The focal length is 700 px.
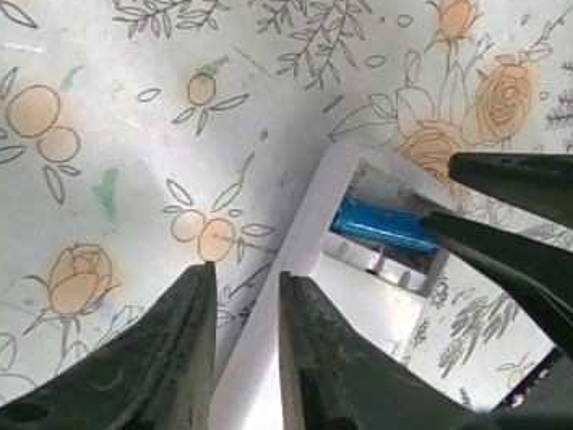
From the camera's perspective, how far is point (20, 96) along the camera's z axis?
0.156m

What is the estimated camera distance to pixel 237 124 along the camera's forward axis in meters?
0.188

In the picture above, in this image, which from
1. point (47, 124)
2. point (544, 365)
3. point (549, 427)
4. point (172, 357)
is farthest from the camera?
point (544, 365)

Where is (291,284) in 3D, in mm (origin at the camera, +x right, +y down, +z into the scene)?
(1, 13, 133)

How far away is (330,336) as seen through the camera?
103mm

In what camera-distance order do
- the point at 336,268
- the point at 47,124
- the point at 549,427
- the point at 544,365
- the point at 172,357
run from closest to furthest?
the point at 549,427
the point at 172,357
the point at 47,124
the point at 336,268
the point at 544,365

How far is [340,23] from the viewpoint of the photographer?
0.648ft

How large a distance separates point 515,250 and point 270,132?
7.2 centimetres

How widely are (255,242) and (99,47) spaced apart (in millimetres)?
70

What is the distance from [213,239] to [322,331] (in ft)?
0.305

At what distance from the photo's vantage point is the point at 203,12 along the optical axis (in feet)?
0.575

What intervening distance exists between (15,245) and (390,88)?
117 mm

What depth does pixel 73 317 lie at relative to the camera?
177 millimetres

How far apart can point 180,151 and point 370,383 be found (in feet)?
0.359

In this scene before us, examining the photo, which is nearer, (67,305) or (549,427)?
(549,427)

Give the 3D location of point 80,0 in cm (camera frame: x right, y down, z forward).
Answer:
(-4.8, -4.9, 15.8)

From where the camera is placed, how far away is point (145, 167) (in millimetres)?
177

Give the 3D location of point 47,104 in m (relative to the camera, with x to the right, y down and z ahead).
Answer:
(-0.056, -0.026, 0.160)

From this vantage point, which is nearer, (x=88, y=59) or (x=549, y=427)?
(x=549, y=427)

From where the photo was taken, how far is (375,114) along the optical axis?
213mm

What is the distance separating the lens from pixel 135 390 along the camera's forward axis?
83mm

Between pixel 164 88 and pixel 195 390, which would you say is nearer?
pixel 195 390
